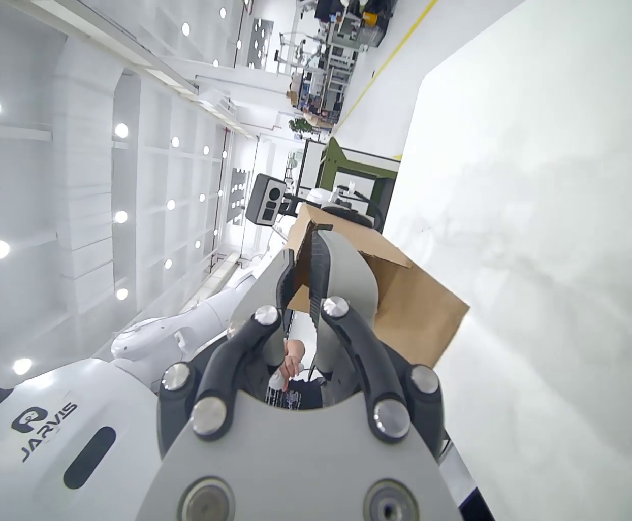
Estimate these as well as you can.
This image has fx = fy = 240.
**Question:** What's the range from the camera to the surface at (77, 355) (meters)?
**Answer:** 3.56

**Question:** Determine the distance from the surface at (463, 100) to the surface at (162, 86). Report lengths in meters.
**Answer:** 5.58

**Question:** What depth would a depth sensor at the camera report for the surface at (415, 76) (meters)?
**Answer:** 1.77

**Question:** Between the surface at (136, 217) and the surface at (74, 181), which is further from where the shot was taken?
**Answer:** surface at (136, 217)

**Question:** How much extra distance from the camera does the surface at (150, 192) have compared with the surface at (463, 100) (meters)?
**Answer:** 4.02

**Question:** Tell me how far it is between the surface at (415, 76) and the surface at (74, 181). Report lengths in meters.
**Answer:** 4.48

